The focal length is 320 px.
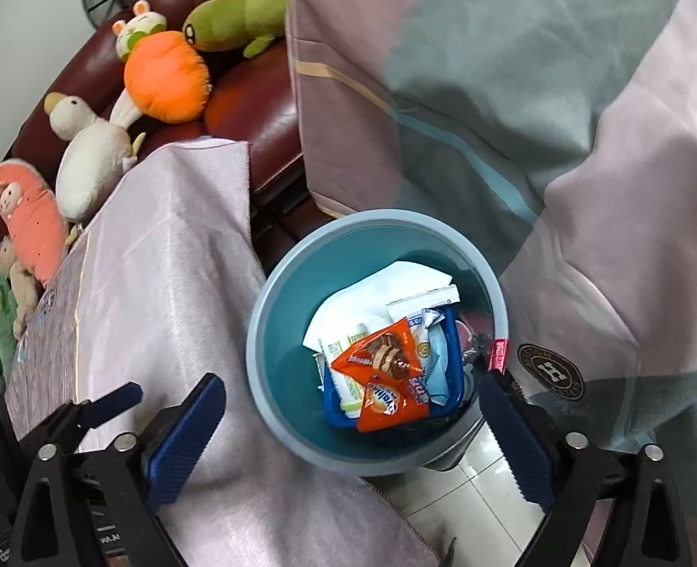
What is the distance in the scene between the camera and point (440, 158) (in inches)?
9.84

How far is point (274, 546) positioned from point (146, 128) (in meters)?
1.011

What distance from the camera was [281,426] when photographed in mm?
250

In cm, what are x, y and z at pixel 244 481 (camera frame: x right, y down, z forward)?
(-7.7, 14.5, 19.2)

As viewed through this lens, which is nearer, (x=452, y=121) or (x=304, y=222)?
(x=452, y=121)

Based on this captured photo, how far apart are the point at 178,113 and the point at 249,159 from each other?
0.398 meters

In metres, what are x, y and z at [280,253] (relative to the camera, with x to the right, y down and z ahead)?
(-0.158, -0.070, 0.726)

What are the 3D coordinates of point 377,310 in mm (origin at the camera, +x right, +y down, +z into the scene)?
(30, 28, 330)

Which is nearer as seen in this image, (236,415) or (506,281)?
(236,415)

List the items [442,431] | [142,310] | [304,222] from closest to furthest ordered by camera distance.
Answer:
[442,431] < [142,310] < [304,222]

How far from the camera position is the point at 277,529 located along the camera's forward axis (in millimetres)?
177

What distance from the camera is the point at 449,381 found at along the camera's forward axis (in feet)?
0.862

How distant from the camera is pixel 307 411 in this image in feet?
0.997

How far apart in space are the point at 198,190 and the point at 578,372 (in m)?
0.519

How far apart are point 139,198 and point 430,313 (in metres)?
0.454

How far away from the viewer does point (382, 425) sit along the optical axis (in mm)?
259

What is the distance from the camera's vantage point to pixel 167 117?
681 mm

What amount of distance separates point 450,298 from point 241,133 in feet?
1.590

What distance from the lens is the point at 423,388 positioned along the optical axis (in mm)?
247

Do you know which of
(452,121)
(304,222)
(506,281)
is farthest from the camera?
(304,222)

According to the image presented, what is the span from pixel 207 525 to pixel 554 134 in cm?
34.3

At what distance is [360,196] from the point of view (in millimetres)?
395

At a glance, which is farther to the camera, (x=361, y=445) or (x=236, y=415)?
(x=361, y=445)
